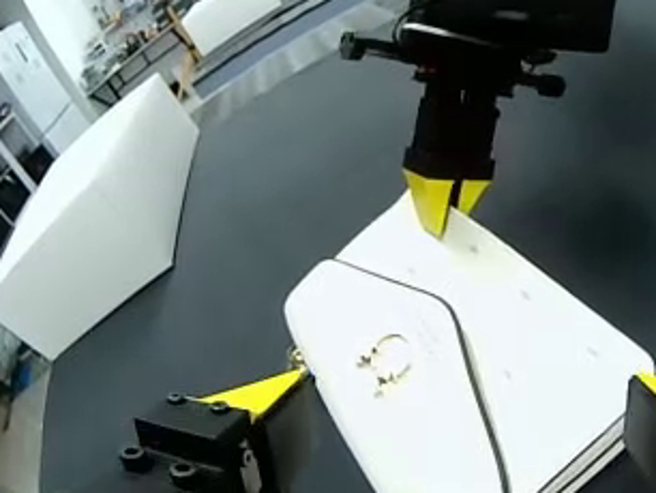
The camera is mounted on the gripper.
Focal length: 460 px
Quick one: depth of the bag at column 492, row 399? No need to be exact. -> 188 mm
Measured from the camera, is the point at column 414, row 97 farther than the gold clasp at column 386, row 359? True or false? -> true
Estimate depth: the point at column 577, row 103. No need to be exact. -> 355 mm
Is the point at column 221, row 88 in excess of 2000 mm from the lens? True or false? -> false
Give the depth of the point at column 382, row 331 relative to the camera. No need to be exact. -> 248 mm
